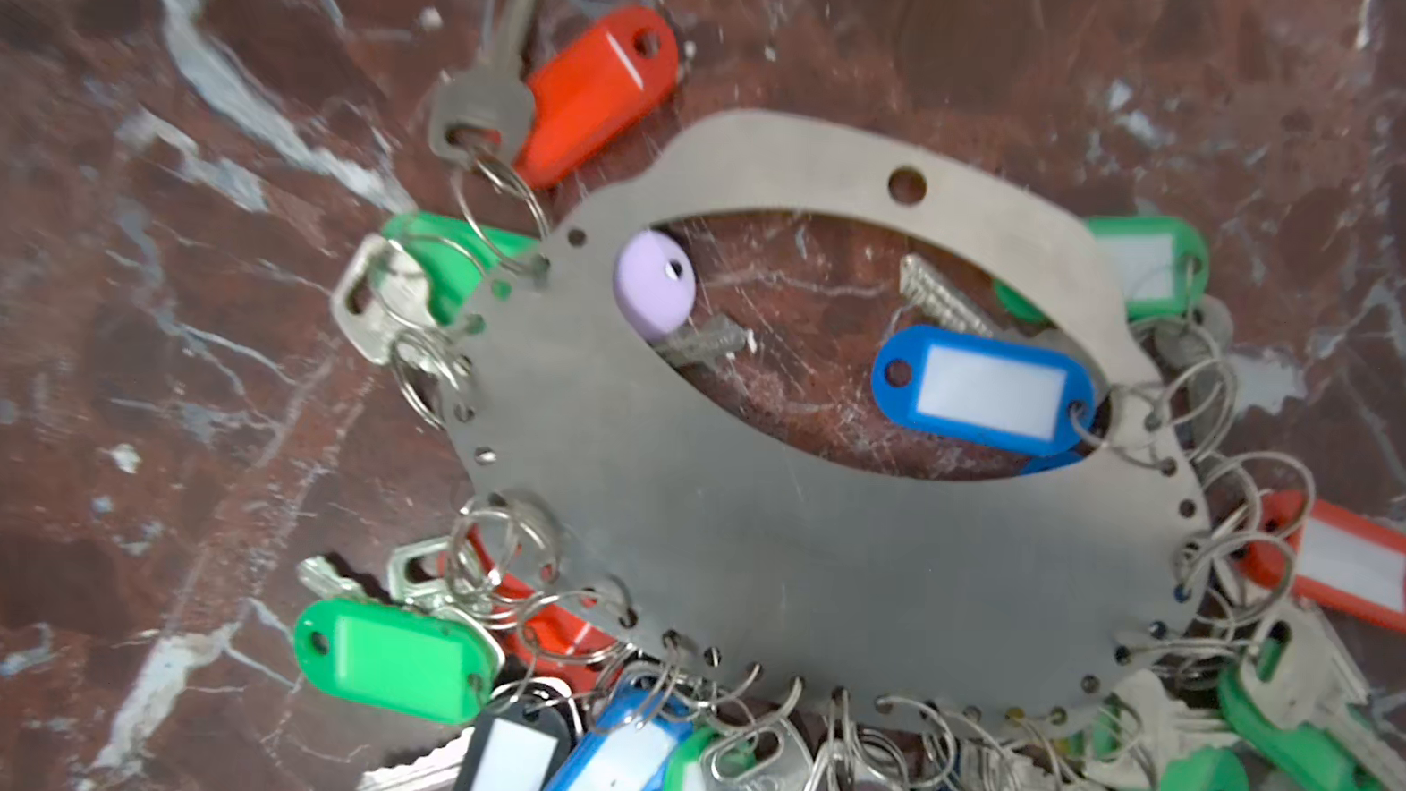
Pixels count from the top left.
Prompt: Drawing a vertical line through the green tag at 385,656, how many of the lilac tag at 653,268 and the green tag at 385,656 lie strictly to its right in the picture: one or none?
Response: One.

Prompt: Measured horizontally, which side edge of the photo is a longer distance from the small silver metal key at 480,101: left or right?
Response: Right.

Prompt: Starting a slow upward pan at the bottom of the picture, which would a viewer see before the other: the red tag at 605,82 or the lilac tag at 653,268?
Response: The lilac tag.

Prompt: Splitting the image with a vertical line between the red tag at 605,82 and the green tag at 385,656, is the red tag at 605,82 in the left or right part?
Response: Right.

